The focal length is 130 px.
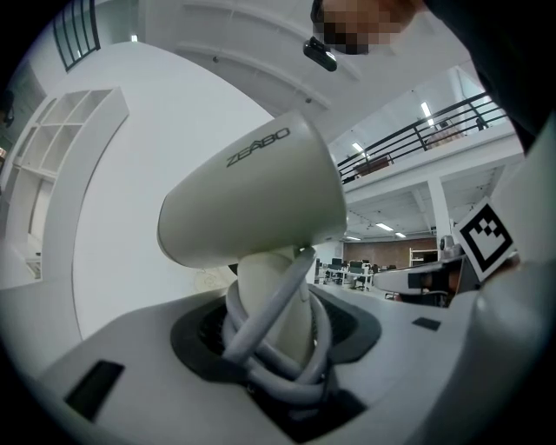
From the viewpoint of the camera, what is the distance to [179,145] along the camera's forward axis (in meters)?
0.630

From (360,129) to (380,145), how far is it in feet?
5.415

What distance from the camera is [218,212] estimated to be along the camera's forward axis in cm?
7.9

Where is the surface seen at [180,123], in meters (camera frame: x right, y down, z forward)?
(-0.655, -0.665, 0.639)

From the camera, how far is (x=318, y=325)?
6.8 centimetres

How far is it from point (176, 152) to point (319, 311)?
3.154 feet

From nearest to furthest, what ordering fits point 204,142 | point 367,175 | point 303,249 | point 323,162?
point 323,162 → point 303,249 → point 204,142 → point 367,175

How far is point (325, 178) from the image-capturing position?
0.205 feet

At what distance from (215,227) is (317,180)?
2.73 inches

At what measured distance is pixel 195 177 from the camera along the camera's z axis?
90mm

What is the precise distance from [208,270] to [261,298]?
0.677m

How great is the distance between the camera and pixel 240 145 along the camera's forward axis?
7.9cm

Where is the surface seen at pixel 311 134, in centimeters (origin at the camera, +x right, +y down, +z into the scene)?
(1.9, -4.8, 6.2)

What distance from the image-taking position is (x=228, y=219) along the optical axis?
0.256 feet

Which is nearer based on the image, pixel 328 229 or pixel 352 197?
pixel 328 229

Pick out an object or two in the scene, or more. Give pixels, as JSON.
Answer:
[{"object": "grey cord", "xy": [260, 322]}]

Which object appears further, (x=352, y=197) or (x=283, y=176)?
(x=352, y=197)

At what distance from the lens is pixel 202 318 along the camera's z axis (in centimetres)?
5.5
